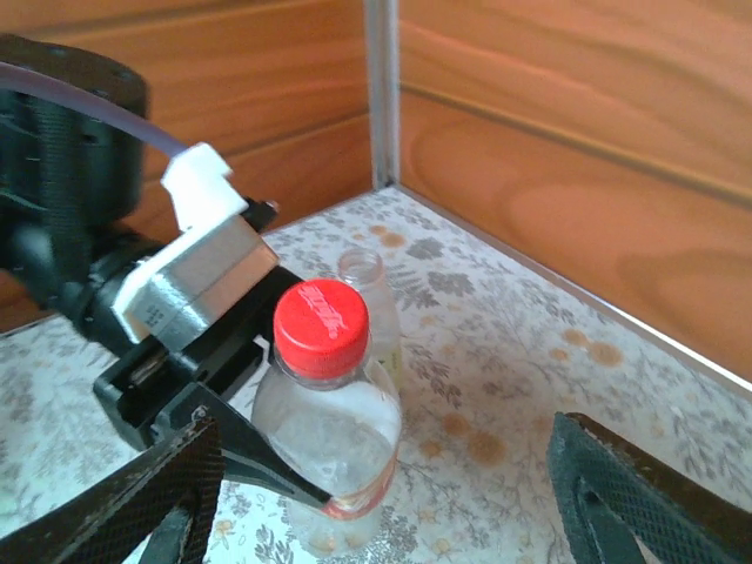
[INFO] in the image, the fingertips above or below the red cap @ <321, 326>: below
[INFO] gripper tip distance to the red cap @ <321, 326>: 5 cm
